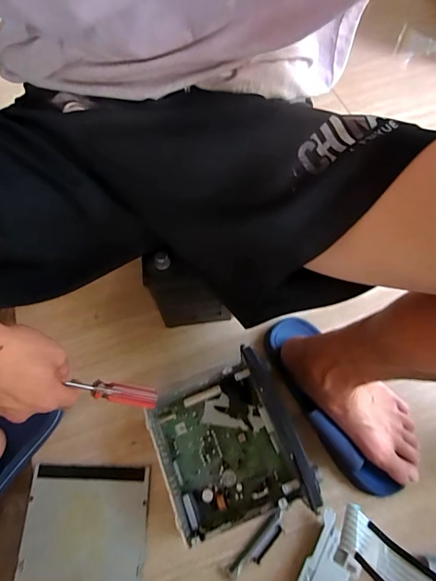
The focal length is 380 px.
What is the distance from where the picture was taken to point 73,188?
1.280 ft

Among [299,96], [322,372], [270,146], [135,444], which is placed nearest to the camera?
[270,146]

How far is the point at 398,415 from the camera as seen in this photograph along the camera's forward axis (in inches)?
22.02

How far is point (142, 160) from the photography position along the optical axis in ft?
1.180

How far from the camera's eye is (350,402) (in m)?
0.525

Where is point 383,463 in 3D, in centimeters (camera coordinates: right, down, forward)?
(22.0, 23.0, 52.6)

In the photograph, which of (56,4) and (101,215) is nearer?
(56,4)

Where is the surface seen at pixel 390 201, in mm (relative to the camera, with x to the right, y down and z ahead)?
(133, -69, 297)

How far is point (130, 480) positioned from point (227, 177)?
0.460 metres

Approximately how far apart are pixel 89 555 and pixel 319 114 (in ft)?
2.007

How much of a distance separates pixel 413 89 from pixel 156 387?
0.857 meters

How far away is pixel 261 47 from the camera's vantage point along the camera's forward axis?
0.289m

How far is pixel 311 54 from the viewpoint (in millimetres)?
387

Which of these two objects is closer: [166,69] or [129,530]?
[166,69]

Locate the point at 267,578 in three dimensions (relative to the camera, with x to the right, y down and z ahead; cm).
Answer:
(6.4, 38.0, 51.9)

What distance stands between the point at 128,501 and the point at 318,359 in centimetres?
34.0

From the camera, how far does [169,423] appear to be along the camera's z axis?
0.590m

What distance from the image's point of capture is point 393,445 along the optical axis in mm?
535

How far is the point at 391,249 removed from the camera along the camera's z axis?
0.322 meters

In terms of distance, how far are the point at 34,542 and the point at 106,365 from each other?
0.258 m

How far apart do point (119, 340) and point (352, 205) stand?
46.5 cm

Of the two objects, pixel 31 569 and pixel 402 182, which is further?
pixel 31 569

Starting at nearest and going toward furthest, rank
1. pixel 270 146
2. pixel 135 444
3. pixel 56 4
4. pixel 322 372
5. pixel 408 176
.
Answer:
pixel 56 4
pixel 408 176
pixel 270 146
pixel 322 372
pixel 135 444
